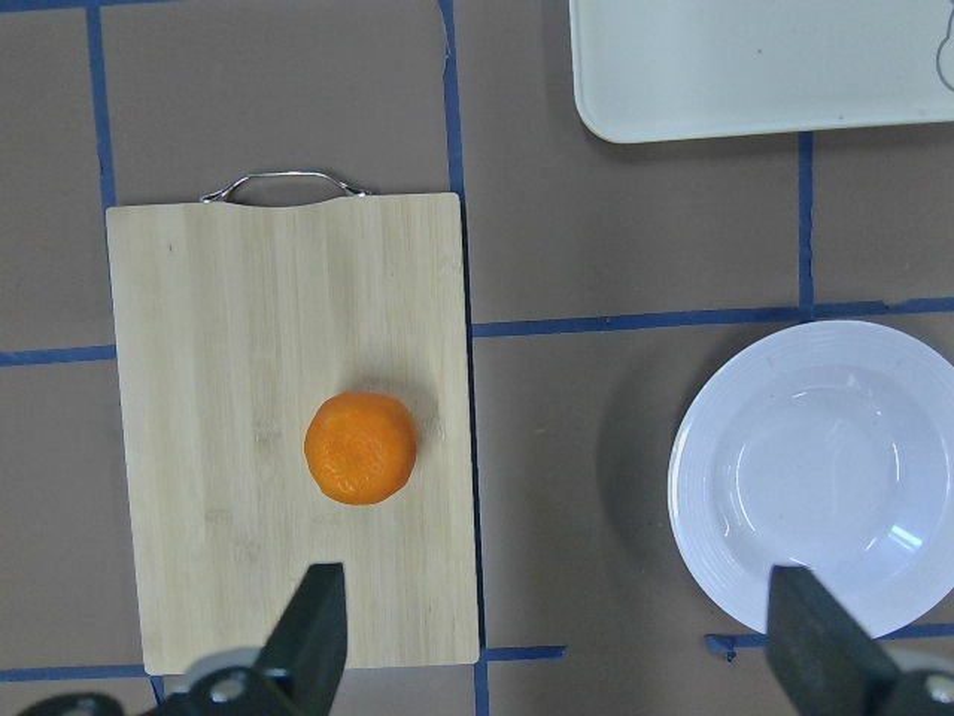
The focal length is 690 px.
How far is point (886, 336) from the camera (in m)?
0.457
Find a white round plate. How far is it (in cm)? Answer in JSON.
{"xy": [810, 461], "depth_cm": 49.1}
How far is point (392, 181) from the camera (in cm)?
47.7
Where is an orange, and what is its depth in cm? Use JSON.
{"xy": [362, 436], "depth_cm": 42.4}
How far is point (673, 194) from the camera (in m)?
0.478
